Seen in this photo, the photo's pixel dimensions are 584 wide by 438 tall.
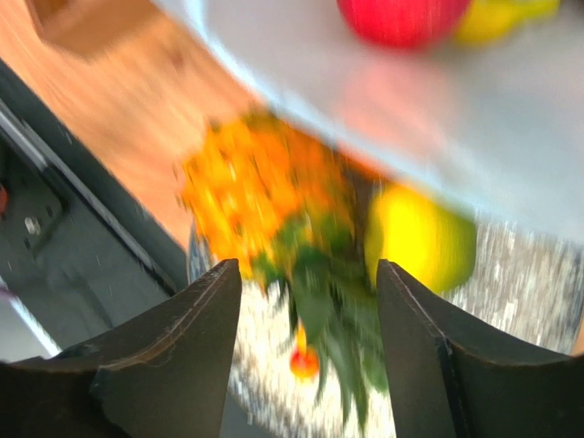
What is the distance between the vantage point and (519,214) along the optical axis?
0.563ft

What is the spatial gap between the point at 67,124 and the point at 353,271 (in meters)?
0.312

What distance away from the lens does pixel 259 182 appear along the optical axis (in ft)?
0.753

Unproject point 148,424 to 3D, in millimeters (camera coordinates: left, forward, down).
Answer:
(22, 67, 32)

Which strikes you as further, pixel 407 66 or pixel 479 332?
pixel 407 66

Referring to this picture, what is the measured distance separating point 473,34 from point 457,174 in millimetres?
141

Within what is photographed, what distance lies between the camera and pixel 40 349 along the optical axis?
41.0 centimetres

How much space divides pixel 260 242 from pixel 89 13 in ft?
0.829

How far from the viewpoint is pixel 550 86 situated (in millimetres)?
244

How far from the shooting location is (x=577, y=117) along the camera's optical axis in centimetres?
23.1

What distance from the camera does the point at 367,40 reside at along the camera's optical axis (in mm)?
230

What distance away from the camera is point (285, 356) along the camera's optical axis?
1.070 feet

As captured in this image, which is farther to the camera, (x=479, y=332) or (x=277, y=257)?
(x=277, y=257)

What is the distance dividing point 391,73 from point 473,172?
0.250ft

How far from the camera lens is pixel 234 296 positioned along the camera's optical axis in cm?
13.5

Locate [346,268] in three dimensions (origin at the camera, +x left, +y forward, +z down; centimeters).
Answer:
(-3.1, 24.4, 2.8)

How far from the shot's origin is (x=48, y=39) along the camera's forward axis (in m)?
0.350

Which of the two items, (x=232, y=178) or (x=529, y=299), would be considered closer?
(x=232, y=178)

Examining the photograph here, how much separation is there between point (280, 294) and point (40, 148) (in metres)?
0.311

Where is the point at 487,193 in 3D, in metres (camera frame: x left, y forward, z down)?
(-0.082, 0.177, -0.011)

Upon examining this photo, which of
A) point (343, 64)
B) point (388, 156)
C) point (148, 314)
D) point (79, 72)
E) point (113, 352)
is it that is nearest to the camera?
point (113, 352)

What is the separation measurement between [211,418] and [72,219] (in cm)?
34.8

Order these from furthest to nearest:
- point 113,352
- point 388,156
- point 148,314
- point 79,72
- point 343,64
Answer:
1. point 79,72
2. point 343,64
3. point 388,156
4. point 148,314
5. point 113,352
